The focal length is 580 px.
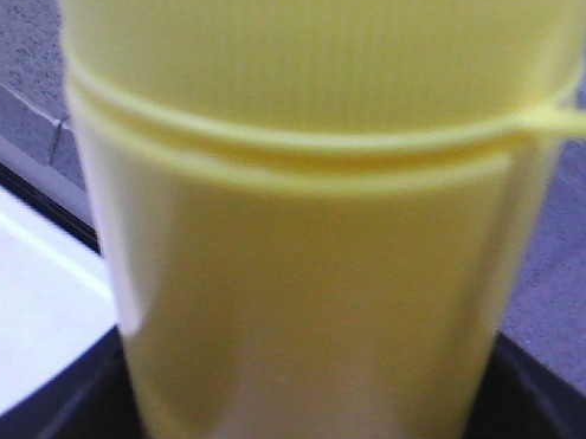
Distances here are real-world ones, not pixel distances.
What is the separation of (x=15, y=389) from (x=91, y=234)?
0.394ft

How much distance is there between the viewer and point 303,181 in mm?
57

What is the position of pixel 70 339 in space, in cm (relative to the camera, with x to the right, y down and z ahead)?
(-14.0, 7.5, 37.3)

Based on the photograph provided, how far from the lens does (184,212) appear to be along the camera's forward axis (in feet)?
0.201

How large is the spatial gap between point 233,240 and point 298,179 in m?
0.010

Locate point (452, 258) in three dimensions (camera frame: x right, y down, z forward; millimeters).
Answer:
(19, 5, 68)

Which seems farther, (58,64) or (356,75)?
(58,64)

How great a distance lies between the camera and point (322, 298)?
0.064 meters

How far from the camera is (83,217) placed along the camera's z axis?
416mm

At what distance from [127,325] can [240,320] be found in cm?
2.3

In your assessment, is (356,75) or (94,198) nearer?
(356,75)

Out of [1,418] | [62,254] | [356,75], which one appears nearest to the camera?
[356,75]

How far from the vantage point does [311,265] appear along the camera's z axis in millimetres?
61

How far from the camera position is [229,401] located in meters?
0.076

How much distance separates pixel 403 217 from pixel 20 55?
0.366m

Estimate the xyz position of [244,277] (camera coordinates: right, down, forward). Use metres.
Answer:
(-0.005, 0.006, 0.063)

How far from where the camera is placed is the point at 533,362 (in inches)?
3.43

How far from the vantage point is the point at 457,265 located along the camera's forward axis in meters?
0.070

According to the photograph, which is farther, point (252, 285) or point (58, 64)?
point (58, 64)

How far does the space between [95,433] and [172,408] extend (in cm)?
1.1

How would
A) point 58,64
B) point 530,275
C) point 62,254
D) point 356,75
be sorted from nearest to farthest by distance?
1. point 356,75
2. point 58,64
3. point 62,254
4. point 530,275

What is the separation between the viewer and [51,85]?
36.0 centimetres

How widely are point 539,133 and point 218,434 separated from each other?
0.187 ft
